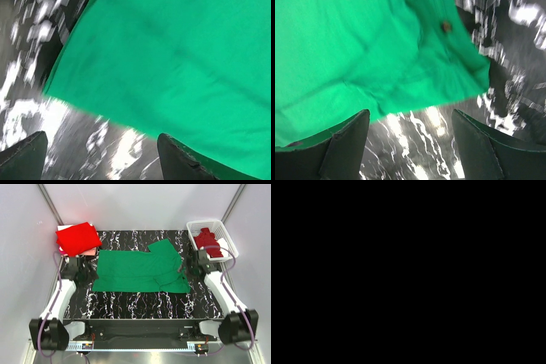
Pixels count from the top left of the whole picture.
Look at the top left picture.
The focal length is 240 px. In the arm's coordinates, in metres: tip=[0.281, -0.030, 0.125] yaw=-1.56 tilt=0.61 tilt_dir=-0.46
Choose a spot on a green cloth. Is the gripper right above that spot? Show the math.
Green cloth: pixel (183, 51)
Going straight down, the gripper lands at: (71, 95)
Error right in the picture ≈ 0.129 m
Error up in the picture ≈ 0.043 m
Picture right, in the arm's axes = (cos(yaw), sin(yaw)) = (cos(-1.56), sin(-1.56)) = (0.011, -1.000)
Picture up, in the arm's axes = (-sin(yaw), cos(yaw)) = (1.000, 0.011)
Move = error right · picture right + error up · picture up = 0.129 · (0.011, -1.000) + 0.043 · (1.000, 0.011) = (0.044, -0.129) m
Goal = tip + move = (0.281, -0.030) + (0.044, -0.129) = (0.325, -0.159) m
Length of the move = √(0.044² + (-0.129)²) = 0.136 m
Lined up (within 0.02 m)? 0.136 ≥ 0.02, so no
